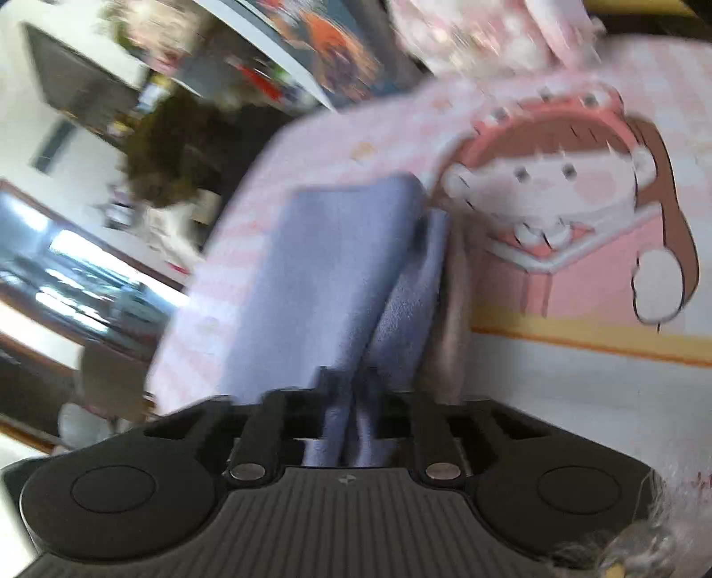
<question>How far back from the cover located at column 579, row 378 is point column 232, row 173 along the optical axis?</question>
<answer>Something like 0.514m.</answer>
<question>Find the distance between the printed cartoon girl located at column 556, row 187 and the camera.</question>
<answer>Looks like 0.186m.</answer>
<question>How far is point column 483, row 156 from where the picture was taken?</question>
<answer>Maybe 0.250m.</answer>
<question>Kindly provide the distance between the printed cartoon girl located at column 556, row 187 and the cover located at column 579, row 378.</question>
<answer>Approximately 0.130m.</answer>
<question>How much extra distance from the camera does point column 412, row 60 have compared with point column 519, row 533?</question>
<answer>Looks like 0.306m.</answer>
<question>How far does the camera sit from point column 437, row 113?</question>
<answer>0.327m or so.</answer>
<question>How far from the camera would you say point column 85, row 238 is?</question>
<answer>I'd estimate 2.100m.</answer>
